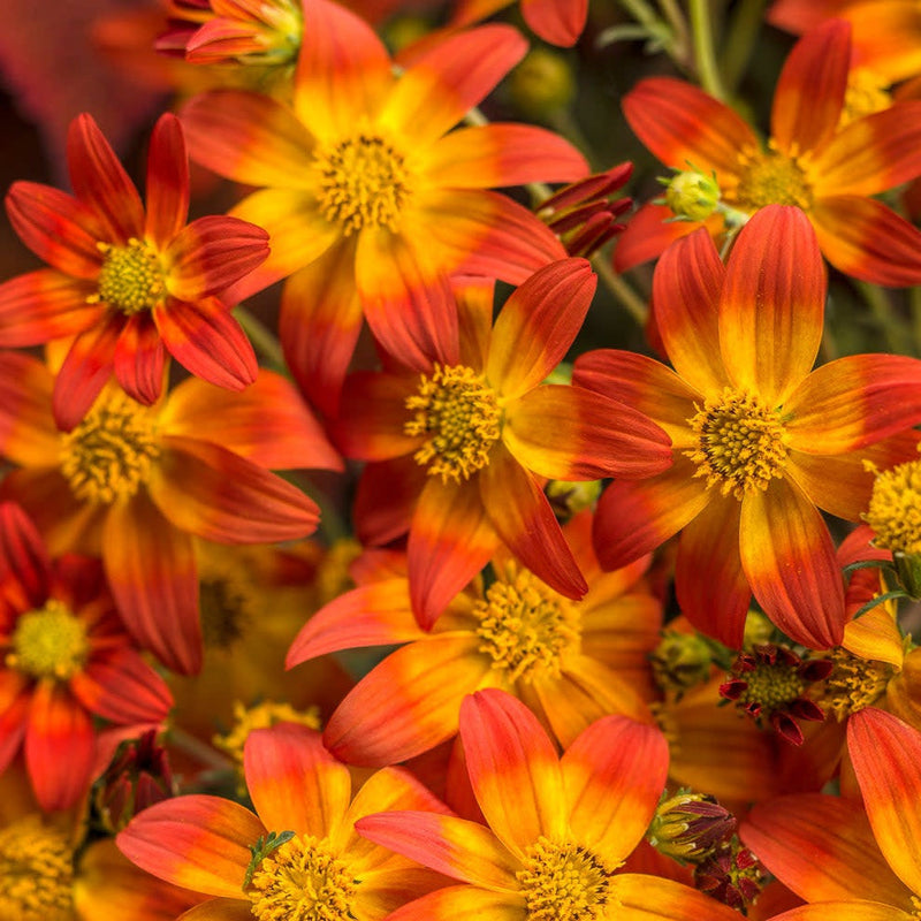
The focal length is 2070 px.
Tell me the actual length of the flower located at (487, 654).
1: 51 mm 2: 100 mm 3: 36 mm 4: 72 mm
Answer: 3: 36 mm
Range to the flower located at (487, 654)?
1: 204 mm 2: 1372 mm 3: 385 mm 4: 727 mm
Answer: 1: 204 mm
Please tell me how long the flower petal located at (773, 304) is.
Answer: 18 mm
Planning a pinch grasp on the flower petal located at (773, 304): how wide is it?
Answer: 9 mm
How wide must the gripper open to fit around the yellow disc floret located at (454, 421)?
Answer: 9 mm
